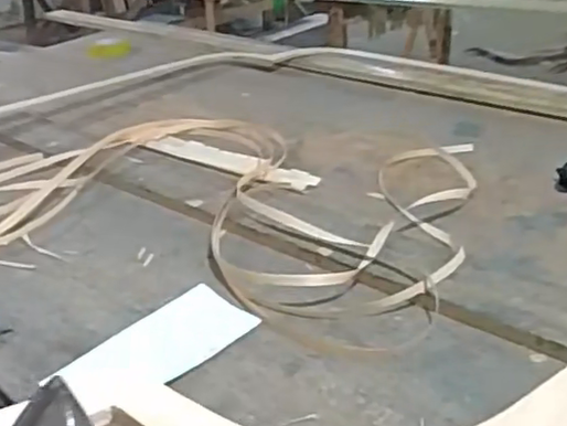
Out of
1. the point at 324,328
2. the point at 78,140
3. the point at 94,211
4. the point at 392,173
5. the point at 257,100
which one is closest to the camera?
the point at 324,328

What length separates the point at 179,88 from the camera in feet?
5.479

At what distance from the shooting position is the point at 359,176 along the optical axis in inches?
46.02

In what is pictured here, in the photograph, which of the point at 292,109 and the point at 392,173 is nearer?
the point at 392,173

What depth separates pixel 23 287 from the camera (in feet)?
2.890

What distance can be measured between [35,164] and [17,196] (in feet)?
0.508

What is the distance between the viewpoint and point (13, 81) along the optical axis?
1.799 meters

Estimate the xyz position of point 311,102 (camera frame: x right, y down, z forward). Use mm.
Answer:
(59, -254, 1616)

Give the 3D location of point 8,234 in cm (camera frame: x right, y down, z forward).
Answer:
(-40.8, 3.2, 99.5)

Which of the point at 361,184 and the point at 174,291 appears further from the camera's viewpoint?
the point at 361,184

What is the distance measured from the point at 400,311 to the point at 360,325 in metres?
0.054

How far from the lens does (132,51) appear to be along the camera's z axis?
6.494 feet

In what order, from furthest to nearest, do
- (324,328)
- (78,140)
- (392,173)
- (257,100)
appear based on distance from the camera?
(257,100)
(78,140)
(392,173)
(324,328)

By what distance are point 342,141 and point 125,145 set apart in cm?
40.3

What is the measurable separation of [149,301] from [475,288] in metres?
0.376

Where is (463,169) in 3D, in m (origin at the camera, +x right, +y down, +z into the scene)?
(0.281, -0.071, 1.169)

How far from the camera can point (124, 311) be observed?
0.824m

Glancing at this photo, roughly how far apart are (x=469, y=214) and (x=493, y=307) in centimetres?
25.5

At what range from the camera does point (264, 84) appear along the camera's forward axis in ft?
5.650

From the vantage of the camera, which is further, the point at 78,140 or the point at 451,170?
the point at 78,140

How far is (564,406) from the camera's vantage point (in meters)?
0.667

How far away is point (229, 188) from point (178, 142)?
28.0 centimetres

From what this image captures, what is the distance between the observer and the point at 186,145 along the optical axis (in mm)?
1302
